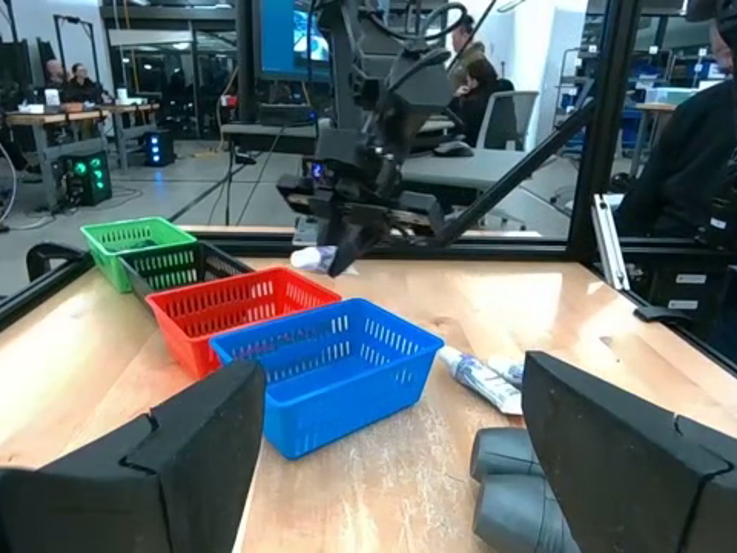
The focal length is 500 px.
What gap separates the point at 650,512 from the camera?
0.068 m

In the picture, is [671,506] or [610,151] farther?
[610,151]

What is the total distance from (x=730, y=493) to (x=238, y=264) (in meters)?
0.548

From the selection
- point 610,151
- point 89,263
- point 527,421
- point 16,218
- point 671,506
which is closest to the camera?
point 671,506

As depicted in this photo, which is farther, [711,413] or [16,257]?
[16,257]

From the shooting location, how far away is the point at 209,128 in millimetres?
4359

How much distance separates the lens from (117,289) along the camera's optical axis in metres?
0.594

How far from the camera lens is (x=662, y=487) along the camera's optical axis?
6.6 cm

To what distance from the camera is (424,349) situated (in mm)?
373

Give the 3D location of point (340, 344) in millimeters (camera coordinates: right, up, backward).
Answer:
(-26, -62, -451)

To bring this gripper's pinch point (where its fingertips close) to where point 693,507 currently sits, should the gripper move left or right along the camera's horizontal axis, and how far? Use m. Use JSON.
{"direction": "right", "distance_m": 0.034}

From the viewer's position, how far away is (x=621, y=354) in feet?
1.627

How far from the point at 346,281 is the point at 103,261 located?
0.991 ft

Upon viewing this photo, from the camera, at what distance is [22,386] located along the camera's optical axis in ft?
1.309

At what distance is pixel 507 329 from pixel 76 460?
516mm

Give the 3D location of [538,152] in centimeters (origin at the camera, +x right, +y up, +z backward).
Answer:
(24.0, 17.6, -72.0)

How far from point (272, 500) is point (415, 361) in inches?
5.42

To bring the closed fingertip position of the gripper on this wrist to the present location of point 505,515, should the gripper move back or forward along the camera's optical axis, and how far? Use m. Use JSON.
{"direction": "forward", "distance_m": 0.146}

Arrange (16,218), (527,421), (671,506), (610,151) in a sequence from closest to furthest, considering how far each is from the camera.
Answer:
(671,506) < (527,421) < (610,151) < (16,218)

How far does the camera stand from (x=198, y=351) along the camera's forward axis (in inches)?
14.67

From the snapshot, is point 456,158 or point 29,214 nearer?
point 456,158

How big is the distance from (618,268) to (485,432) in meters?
0.471

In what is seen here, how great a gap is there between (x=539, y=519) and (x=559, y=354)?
265 mm

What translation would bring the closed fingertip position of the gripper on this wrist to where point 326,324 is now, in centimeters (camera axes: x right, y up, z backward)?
(-4.3, -2.3, -33.3)

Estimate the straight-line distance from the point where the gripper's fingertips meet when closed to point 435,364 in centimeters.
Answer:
35.9

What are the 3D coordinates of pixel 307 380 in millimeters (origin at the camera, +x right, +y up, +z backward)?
(-52, -89, -423)

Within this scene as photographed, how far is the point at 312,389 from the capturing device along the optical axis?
41.0cm
